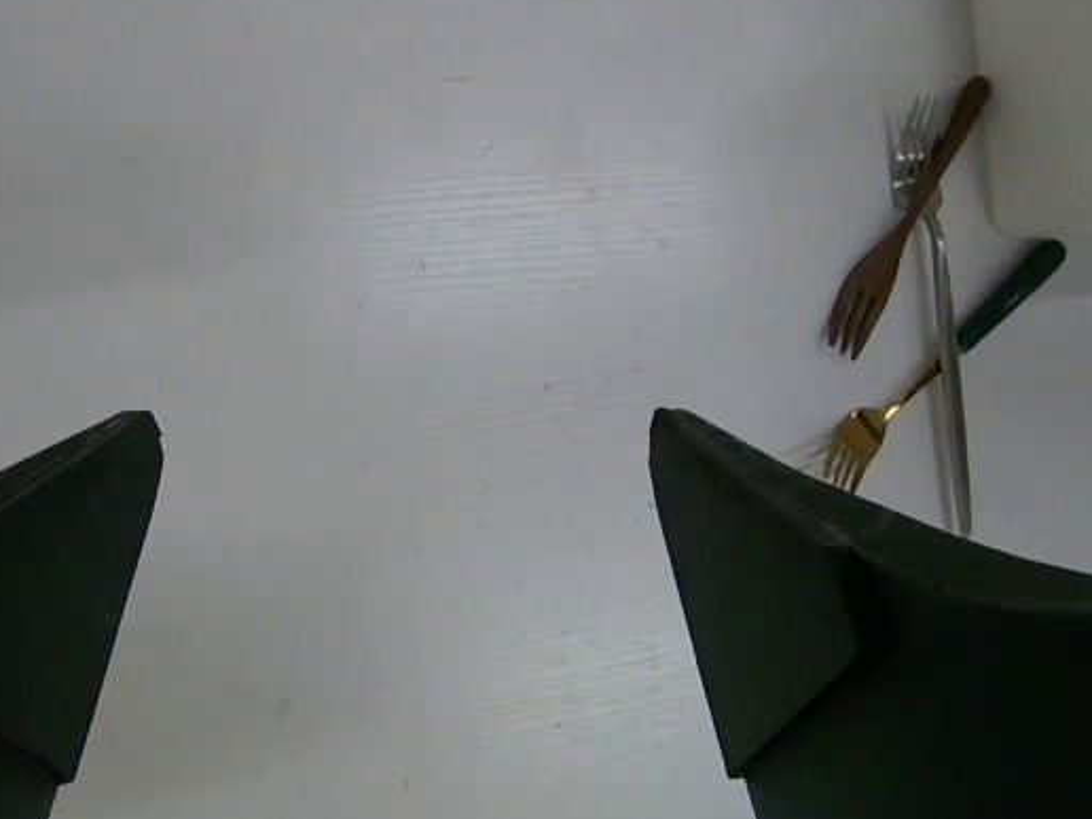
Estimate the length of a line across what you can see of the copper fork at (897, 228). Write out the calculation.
Physical size ≈ 15.8 cm
Opposite edges: (838, 346), (972, 79)
Apparent size = sqrt((972 - 838)^2 + (346 - 79)^2) = 299 px
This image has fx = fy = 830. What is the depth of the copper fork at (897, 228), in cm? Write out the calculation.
Distance from the camera = focal length * physical size / apparent size = 830 * 15.8 / 299 = 43.9 cm
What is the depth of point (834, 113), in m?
0.413
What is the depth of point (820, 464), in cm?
40.1
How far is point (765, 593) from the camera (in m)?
0.100
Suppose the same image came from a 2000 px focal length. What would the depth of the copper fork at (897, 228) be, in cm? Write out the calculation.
Distance from the camera = focal length * physical size / apparent size = 2000 * 15.8 / 299 = 105.7 cm
